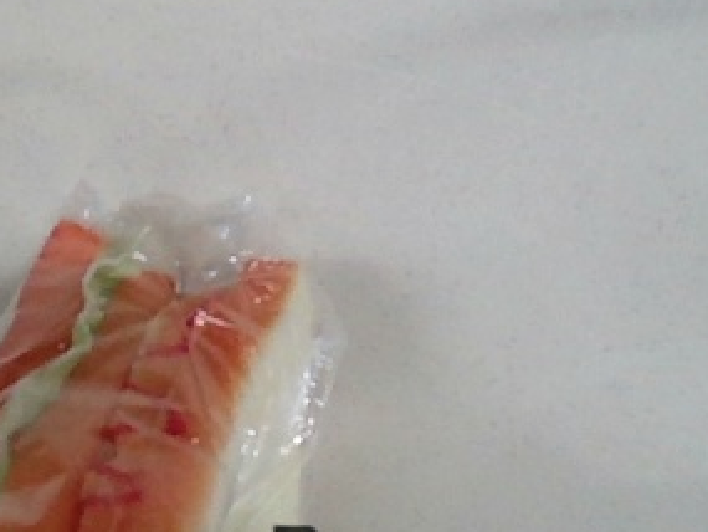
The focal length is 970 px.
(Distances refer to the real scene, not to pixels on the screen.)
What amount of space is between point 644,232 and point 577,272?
0.015 metres

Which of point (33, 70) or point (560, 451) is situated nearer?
point (33, 70)

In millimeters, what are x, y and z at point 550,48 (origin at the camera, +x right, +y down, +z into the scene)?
(38, -44, 203)

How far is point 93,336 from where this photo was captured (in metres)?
0.156

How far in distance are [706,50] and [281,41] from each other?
0.278 feet

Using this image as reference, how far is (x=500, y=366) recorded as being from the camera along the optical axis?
0.685ft

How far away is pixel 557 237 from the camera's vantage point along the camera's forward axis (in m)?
0.207

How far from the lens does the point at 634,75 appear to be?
20.5 centimetres

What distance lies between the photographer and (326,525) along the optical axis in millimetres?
209

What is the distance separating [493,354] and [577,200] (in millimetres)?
36

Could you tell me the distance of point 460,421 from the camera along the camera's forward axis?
209 millimetres

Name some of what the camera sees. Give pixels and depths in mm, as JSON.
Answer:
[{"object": "sandwich", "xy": [118, 471], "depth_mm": 133}, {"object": "tray", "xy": [577, 23], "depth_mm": 203}]

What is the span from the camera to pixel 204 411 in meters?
0.148

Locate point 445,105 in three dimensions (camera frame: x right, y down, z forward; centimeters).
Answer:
(1.8, -3.3, 20.2)

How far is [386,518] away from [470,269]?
5.6 centimetres

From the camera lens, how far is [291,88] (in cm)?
19.8
